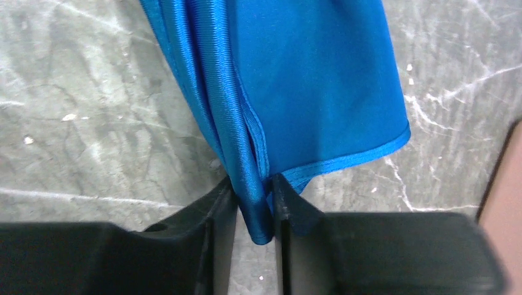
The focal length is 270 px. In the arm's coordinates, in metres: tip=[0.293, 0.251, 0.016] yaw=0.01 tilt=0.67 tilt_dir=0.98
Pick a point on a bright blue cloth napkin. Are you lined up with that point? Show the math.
Bright blue cloth napkin: at (283, 67)
Where the gripper would land, going straight down: (250, 173)
Offset right in the picture ~ 0.017 m
Offset up in the picture ~ 0.060 m
Picture right, in the arm's axes = (cos(yaw), sin(yaw)) = (cos(0.01), sin(0.01)) = (1.000, 0.010)
Picture up, in the arm's axes = (-sin(yaw), cos(yaw)) = (-0.010, 1.000)
Move = offset right * picture right + offset up * picture up = 0.017 * (1.000, 0.010) + 0.060 * (-0.010, 1.000) = (0.016, 0.060) m
Target = tip + move = (0.293, 0.251) + (0.016, 0.060) = (0.309, 0.311) m
Length of the move = sqrt(0.016**2 + 0.060**2) = 0.062 m
Lined up (within 0.02 m)? 0.062 >= 0.02, so no
